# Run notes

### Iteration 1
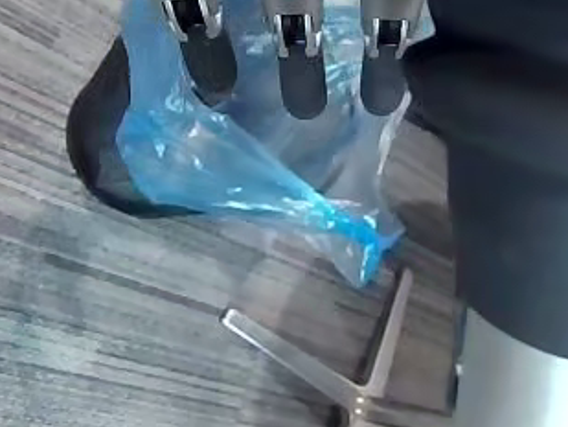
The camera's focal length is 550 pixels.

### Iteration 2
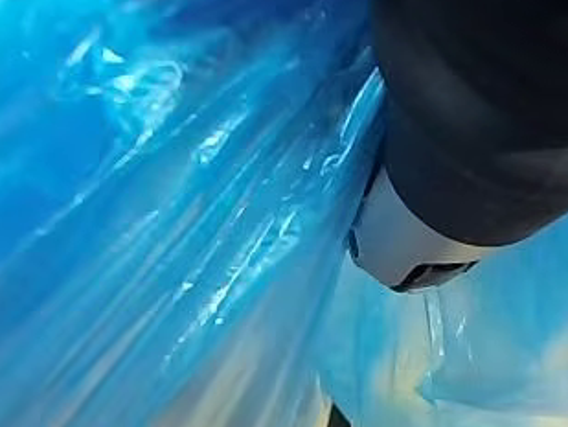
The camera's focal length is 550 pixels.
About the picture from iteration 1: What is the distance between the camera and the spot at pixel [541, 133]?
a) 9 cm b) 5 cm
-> b
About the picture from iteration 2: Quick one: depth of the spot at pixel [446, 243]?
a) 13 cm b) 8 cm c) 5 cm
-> b
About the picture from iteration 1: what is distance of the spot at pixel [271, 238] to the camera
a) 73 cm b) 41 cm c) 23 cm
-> a
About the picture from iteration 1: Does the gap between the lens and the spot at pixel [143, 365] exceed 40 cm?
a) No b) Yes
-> b
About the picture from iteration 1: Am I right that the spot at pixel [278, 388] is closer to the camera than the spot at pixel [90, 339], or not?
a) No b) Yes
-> a
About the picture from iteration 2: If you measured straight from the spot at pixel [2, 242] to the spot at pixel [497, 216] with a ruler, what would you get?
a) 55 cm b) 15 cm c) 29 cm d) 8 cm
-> d
